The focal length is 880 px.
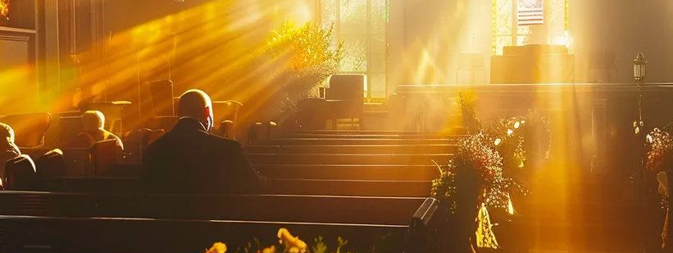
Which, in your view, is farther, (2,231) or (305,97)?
(305,97)

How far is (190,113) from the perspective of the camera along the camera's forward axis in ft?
13.4

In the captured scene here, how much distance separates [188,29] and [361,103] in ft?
9.68

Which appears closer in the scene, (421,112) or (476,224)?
(476,224)

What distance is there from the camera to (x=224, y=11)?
12831 mm

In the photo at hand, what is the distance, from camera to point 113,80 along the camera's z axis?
10887mm

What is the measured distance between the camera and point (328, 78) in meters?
12.4

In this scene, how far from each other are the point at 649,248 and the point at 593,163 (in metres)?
3.05

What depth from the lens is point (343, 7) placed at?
13383 millimetres

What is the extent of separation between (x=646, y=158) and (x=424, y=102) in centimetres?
359

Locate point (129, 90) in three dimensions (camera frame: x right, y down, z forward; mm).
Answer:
(-2497, -439, 10864)

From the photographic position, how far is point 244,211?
11.4 ft

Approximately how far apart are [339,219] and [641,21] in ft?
31.9

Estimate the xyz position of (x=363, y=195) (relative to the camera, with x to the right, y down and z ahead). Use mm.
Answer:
(128, 318, 4078)

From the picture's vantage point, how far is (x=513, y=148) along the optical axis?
21.1 feet

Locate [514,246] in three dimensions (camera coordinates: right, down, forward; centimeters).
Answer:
(108, 72, 530)

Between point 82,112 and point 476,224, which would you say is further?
point 82,112

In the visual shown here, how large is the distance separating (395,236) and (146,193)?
1619 millimetres

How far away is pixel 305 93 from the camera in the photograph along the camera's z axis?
12.0 meters

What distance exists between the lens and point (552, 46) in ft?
34.3

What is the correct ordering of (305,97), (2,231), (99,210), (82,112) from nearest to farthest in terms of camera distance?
(2,231) < (99,210) < (82,112) < (305,97)

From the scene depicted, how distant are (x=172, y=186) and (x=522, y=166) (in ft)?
11.7

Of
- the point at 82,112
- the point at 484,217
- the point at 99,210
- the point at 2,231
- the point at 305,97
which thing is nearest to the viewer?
the point at 2,231
